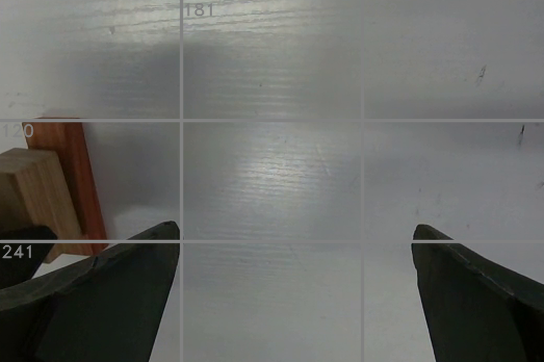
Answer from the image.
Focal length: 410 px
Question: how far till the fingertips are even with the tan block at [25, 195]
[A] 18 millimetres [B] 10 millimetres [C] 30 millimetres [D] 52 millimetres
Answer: D

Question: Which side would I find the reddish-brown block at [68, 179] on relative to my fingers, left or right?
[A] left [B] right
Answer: A

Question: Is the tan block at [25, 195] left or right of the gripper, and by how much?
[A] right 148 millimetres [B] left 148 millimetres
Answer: B

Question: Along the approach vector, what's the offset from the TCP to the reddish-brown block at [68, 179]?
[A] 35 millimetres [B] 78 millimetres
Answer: B

